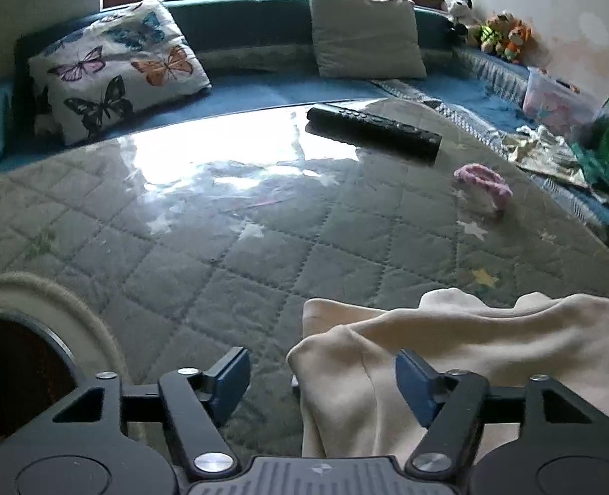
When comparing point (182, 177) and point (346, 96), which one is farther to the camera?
point (346, 96)

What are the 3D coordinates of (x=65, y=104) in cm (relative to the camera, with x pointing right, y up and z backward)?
(-82.9, 50.1, -103.2)

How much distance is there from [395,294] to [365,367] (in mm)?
83

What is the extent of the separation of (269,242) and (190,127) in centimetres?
22.5

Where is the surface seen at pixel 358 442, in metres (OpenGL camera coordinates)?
(0.023, -0.088, -0.152)

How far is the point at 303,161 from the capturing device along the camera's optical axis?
1.234 ft

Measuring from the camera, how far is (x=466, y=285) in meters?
0.27

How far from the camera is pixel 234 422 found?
0.592 feet

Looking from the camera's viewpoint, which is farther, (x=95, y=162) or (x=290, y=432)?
(x=95, y=162)

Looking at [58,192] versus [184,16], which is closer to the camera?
[58,192]

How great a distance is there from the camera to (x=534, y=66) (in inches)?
62.57

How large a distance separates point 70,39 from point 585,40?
2.29 meters

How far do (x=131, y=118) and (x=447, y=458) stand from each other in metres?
1.39

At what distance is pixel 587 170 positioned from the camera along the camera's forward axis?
3.531ft

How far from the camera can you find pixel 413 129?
16.52 inches

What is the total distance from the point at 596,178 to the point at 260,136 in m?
1.30

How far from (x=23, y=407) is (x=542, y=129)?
1.64m

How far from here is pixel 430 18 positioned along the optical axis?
1744mm

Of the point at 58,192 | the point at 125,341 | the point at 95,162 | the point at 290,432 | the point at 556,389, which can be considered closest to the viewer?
the point at 556,389

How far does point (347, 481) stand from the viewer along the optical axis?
5.3 cm

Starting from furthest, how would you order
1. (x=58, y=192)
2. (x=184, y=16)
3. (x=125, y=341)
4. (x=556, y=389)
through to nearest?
1. (x=184, y=16)
2. (x=58, y=192)
3. (x=125, y=341)
4. (x=556, y=389)

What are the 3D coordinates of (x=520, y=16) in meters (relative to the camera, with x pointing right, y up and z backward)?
(1.184, 1.320, -1.543)

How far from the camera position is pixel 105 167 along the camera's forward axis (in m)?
0.35
